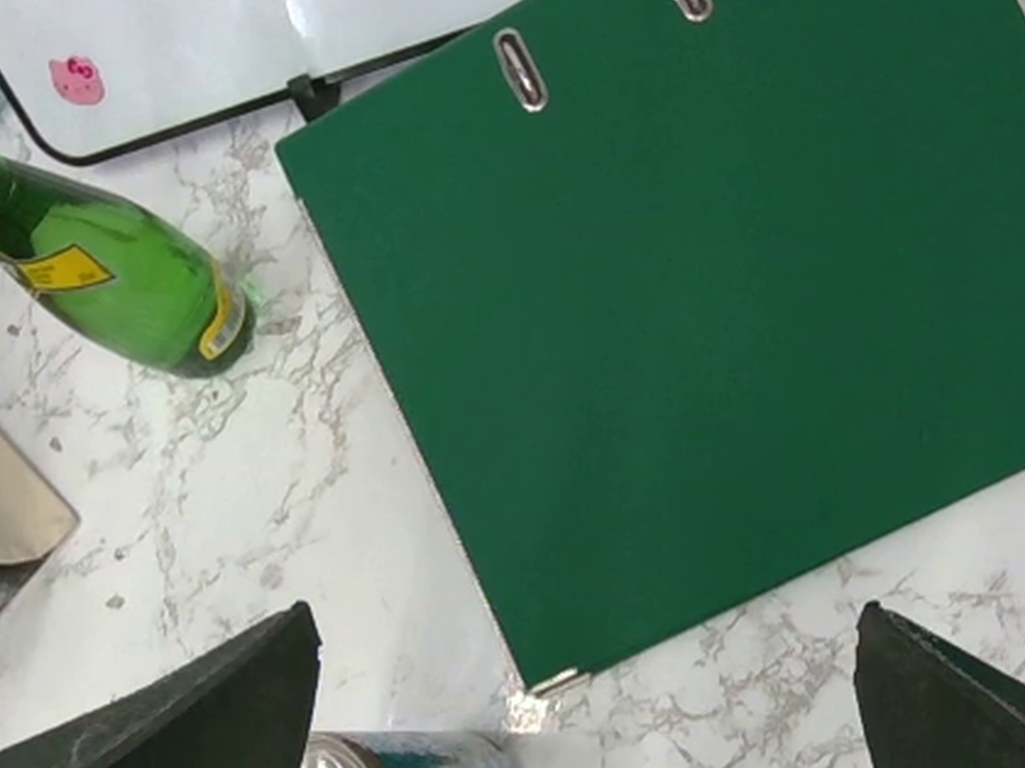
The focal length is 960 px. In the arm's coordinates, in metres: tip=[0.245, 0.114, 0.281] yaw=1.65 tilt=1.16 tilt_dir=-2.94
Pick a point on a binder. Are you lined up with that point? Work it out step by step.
Binder: at (737, 255)
Spot straight below the gripper: (766, 720)
Gap right in the picture ≈ 0.004 m
Gap up in the picture ≈ 0.191 m
Picture right, in the arm's axes = (cos(yaw), sin(yaw)) = (cos(1.65), sin(1.65)) = (-0.079, 0.997)
Picture up, in the arm's axes = (-sin(yaw), cos(yaw)) = (-0.997, -0.079)
Move = gap right · picture right + gap up · picture up = 0.004 · (-0.079, 0.997) + 0.191 · (-0.997, -0.079) = (-0.191, -0.011) m
Goal = tip + move = (0.245, 0.114) + (-0.191, -0.011) = (0.054, 0.103) m
Distance to move = √((-0.191)² + (-0.011)²) = 0.191 m
Lined up (within 0.02 m)? 0.191 ≥ 0.02, so no
